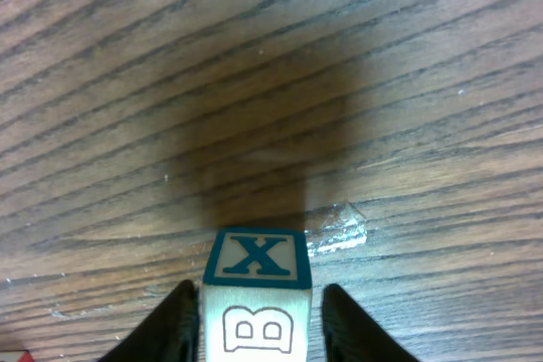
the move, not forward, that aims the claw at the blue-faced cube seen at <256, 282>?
3 millimetres to the left, 13 millimetres up.
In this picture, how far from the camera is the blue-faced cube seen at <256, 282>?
83 millimetres.
